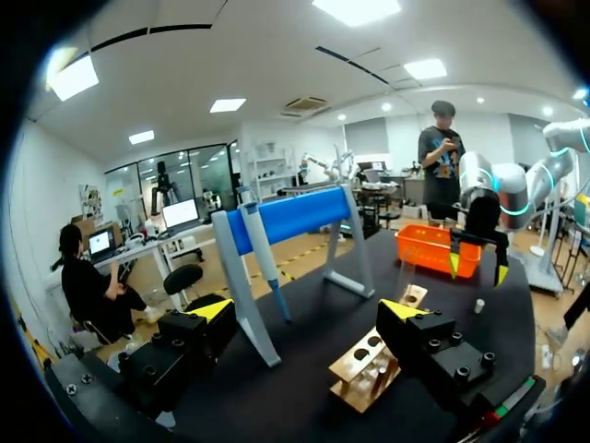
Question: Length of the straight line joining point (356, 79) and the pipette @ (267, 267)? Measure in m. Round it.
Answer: approx. 3.6 metres

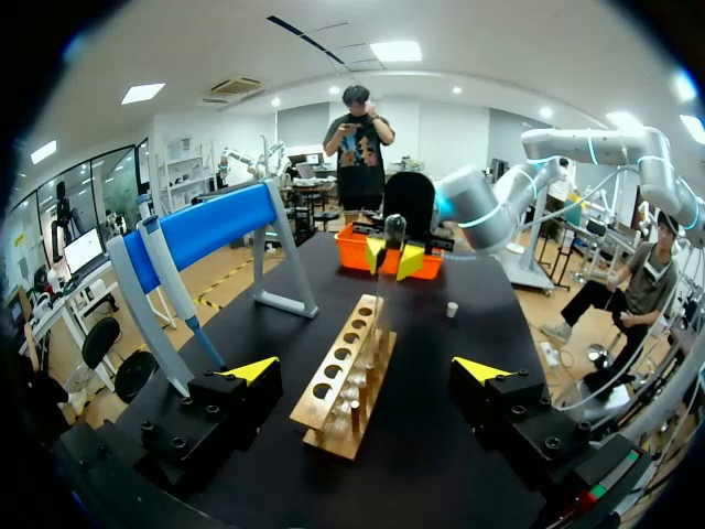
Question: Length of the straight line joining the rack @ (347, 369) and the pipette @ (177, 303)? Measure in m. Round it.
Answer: approx. 0.2 metres

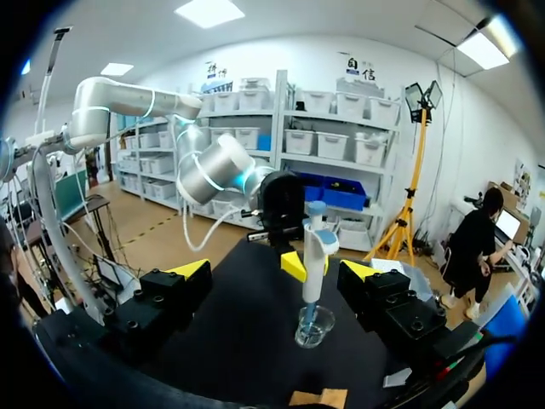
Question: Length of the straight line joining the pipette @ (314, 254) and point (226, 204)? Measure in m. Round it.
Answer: approx. 1.9 metres

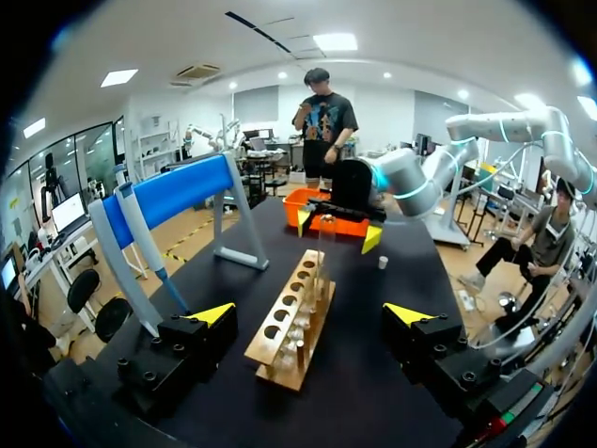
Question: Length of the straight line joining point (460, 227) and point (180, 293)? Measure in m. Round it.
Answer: approx. 3.1 metres

